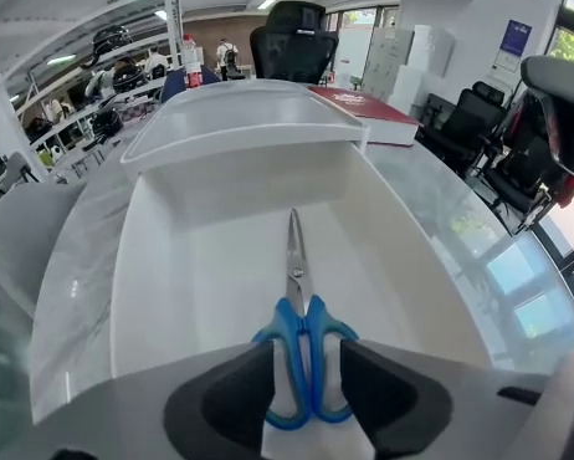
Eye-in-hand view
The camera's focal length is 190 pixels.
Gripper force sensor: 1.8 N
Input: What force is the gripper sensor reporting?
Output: The gripper force sensor is reporting 1.8 N.
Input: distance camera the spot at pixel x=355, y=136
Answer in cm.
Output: approx. 14.3 cm
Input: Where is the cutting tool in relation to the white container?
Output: The scissors are lying inside the white container.
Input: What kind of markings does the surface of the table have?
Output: Faint grey marble-like streaks
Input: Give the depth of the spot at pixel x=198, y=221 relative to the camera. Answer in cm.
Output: approx. 16.3 cm
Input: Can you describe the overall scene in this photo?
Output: A white open box sits on a shiny table with a pair of blue-handled scissors inside it, and the dark tips of a gripper reach in from the bottom edge. Behind the table is a bright indoor workspace with black office chairs, shelves holding equipment, grey cabinets and windows.
